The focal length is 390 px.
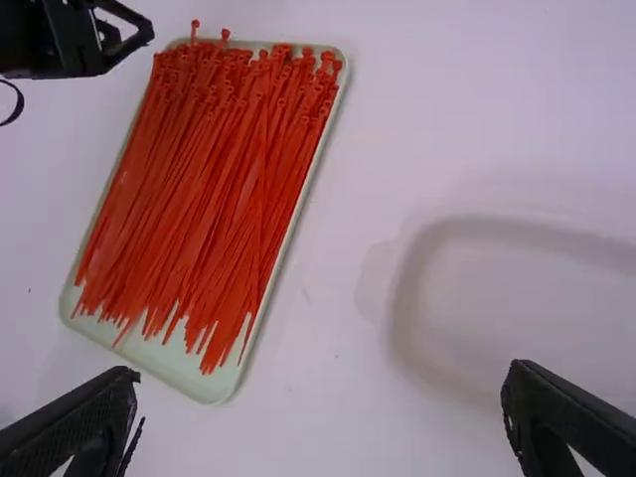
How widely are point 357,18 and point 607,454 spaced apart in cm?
44.0

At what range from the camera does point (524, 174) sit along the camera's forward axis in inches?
12.36

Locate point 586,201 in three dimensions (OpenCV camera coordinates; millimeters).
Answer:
(203, -32, 293)

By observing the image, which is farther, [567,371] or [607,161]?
[607,161]

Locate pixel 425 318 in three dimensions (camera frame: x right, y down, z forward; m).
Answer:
(0.086, 0.061, 0.313)

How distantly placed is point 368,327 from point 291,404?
96mm

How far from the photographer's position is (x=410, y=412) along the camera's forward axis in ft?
1.00

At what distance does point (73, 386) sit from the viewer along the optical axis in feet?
1.42

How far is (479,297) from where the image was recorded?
303 millimetres

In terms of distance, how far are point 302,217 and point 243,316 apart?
11.0 centimetres

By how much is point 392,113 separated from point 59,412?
355mm

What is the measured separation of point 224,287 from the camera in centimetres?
38.3

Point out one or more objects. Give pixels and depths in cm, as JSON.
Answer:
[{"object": "tray", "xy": [216, 391], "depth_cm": 36.6}]

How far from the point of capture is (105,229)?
0.46 meters

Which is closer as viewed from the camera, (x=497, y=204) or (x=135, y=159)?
(x=497, y=204)

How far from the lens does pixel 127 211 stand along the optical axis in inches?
17.69

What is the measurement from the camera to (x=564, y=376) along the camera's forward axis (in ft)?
0.89
